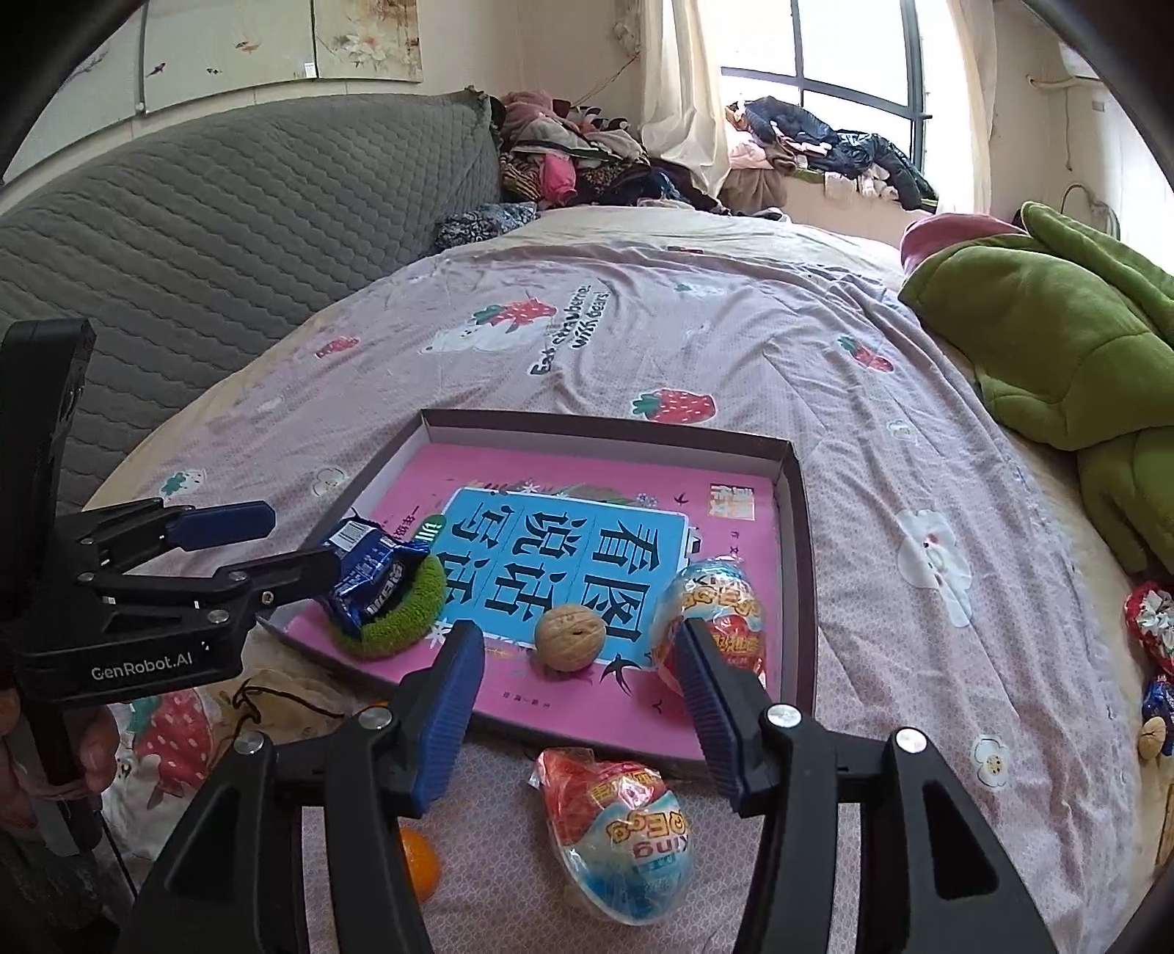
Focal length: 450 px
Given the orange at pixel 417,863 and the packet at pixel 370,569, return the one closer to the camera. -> orange
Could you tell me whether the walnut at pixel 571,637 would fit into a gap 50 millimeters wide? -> yep
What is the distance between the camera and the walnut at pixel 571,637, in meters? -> 0.203
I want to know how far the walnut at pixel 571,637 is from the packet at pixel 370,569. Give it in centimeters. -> 11.4
